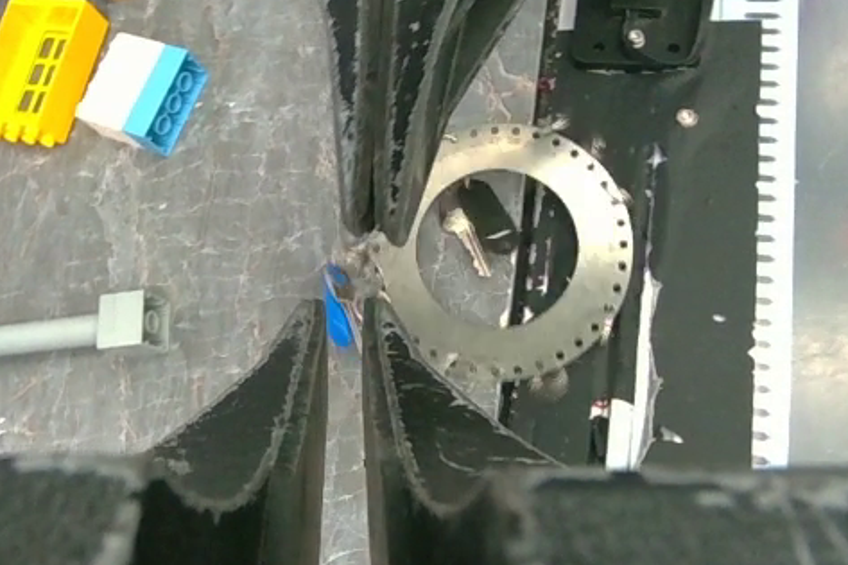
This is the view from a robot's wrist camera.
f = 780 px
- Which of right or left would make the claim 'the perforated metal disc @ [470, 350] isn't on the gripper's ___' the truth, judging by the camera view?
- Left
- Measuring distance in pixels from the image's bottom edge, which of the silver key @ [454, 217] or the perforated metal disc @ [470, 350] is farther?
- The silver key
